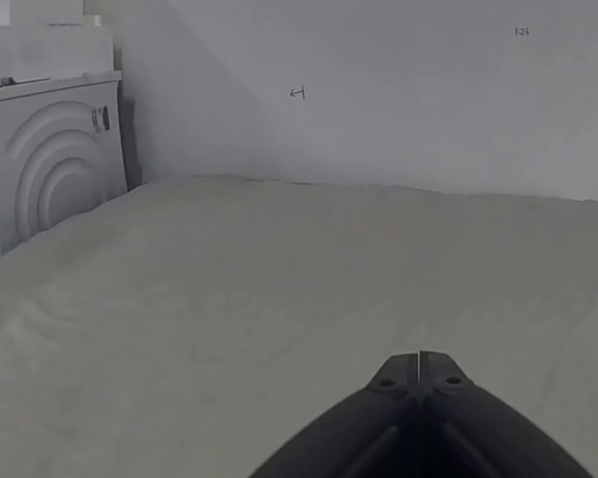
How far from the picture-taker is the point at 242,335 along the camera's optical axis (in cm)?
56.8

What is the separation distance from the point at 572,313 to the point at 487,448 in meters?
0.571

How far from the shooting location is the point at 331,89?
118.6 centimetres

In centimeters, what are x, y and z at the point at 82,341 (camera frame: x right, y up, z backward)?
(-31.0, -14.8, -56.0)

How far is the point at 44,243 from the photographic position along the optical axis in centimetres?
87.1

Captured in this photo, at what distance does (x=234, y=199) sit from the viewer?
3.592ft

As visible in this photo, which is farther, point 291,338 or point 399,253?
point 399,253

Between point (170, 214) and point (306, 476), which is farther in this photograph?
point (170, 214)

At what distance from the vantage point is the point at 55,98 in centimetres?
104.7

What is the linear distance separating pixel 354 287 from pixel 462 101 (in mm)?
713

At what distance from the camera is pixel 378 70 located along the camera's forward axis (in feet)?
3.676

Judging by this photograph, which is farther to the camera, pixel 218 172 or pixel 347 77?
pixel 218 172

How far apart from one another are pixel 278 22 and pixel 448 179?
69.0 cm

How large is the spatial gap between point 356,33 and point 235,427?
1049 mm

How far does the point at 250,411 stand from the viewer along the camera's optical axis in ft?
1.453

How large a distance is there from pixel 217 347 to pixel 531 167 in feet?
3.237

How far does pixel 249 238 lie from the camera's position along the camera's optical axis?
2.815 feet

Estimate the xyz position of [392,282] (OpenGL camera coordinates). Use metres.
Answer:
(0.146, -0.071, -0.667)

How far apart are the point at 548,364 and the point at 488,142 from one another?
815 millimetres

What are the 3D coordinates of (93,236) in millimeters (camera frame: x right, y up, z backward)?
(-457, -7, -896)

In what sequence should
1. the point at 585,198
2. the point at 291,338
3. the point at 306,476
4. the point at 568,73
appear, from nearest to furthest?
1. the point at 306,476
2. the point at 291,338
3. the point at 568,73
4. the point at 585,198

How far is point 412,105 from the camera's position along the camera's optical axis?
1125 mm

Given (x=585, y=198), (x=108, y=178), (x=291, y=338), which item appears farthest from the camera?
(x=108, y=178)
